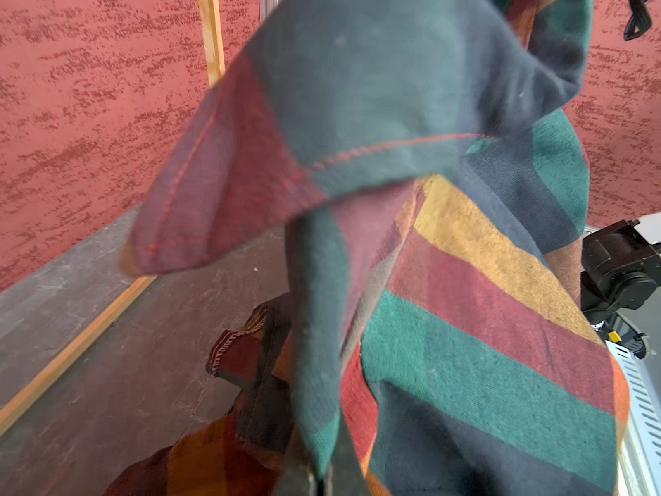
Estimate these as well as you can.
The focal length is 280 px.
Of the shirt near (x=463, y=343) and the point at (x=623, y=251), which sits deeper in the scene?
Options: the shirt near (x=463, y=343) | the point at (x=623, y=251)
the point at (x=623, y=251)
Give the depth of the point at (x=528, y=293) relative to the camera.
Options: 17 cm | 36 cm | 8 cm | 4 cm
17 cm
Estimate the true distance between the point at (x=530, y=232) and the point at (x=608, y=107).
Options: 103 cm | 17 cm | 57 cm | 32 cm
57 cm
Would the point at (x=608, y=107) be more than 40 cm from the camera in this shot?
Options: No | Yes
Yes
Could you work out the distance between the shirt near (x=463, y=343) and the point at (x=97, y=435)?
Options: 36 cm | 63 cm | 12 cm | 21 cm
36 cm
